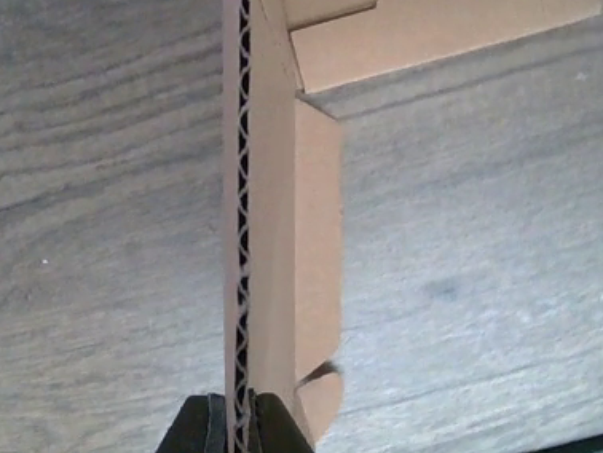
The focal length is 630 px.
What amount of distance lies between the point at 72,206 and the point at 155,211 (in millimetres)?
41

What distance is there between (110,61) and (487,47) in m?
0.174

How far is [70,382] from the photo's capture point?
30.2 cm

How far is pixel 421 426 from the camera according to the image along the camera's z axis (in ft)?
1.028

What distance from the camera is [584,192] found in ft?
0.995

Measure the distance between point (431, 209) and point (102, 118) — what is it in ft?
0.527

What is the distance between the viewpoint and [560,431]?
1.041 ft

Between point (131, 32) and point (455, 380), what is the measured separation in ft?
0.741

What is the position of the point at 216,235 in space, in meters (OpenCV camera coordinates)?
(-0.041, 0.004, 0.297)

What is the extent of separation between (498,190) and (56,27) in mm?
221

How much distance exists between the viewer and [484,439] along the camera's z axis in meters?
0.316

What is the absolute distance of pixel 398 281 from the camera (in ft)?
0.997

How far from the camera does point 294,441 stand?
7.5cm

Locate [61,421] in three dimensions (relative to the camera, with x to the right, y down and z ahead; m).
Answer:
(-0.120, 0.098, 0.304)

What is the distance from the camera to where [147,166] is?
29.1cm

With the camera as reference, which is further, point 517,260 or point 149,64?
point 517,260

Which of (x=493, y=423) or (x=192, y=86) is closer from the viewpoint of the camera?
(x=192, y=86)

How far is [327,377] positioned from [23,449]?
0.517 feet

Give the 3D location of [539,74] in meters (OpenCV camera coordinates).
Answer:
(0.108, -0.070, 0.296)

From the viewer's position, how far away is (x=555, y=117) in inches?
11.75
